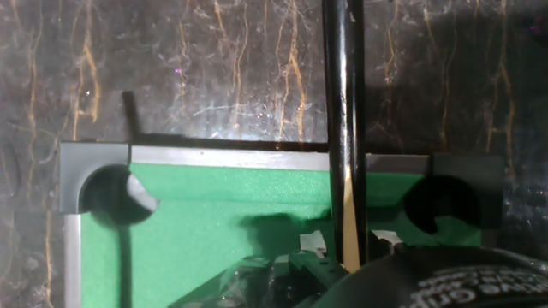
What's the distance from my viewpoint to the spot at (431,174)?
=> 8.0 inches
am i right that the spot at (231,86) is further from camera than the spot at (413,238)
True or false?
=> True
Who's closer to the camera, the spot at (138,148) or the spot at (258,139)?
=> The spot at (138,148)
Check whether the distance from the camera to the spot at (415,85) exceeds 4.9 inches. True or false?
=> True
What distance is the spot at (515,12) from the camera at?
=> 10.7 inches
